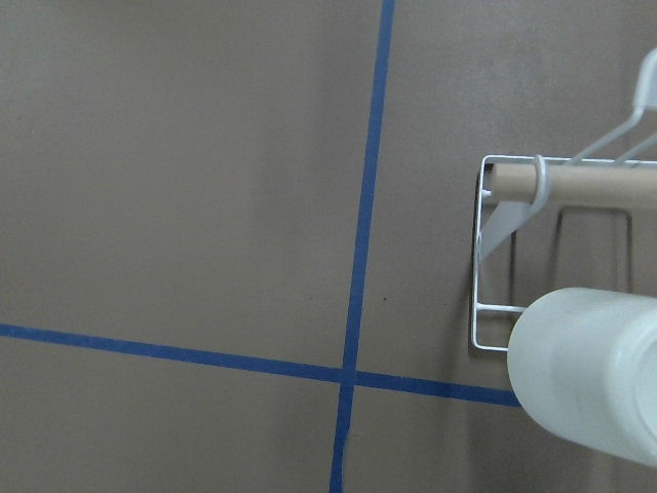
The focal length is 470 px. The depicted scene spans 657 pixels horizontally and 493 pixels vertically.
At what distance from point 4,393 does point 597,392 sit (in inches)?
16.86

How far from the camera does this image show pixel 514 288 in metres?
0.322

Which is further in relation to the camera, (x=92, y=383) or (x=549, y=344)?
(x=92, y=383)

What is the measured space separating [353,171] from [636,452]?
251 millimetres

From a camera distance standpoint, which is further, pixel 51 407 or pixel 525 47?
pixel 51 407

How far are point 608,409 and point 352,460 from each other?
0.203 m

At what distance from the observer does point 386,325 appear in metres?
0.336

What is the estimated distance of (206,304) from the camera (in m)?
0.365

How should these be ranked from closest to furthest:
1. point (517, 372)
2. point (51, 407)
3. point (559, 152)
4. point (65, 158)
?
point (517, 372), point (559, 152), point (51, 407), point (65, 158)

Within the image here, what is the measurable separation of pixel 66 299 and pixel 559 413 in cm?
36.8

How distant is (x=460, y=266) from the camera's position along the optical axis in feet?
1.090

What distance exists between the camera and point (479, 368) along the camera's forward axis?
0.320 metres

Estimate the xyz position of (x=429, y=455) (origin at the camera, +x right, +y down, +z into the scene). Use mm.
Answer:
(67, 141, 318)

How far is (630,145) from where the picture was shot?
0.323 metres

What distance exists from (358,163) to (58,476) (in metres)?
0.335

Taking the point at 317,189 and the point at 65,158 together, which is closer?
the point at 317,189

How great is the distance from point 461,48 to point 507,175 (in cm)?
23.3

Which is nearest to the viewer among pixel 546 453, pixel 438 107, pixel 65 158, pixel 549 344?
pixel 549 344

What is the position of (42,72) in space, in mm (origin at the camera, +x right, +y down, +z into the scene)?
(-262, -157, 431)

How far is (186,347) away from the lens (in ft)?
1.191

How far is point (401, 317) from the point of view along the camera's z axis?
0.335 meters

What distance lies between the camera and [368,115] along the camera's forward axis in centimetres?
36.4

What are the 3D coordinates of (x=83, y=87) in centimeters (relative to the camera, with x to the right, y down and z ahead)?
(-21.8, -13.9, 42.0)
